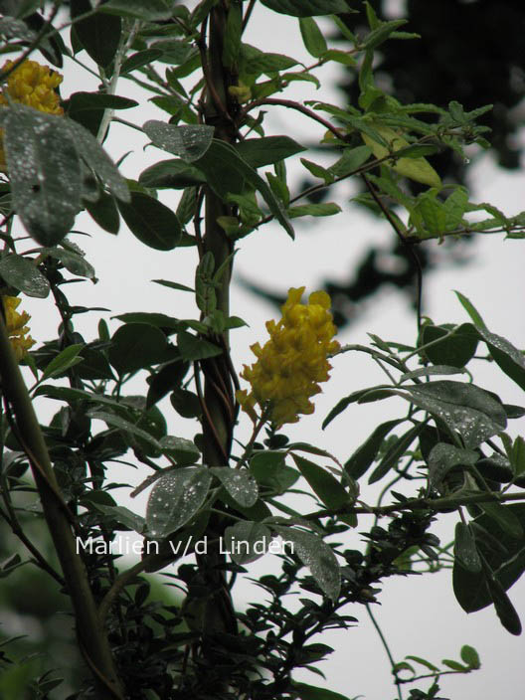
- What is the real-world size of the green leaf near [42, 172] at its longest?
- 0.078 m
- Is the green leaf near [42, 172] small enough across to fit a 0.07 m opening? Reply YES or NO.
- YES
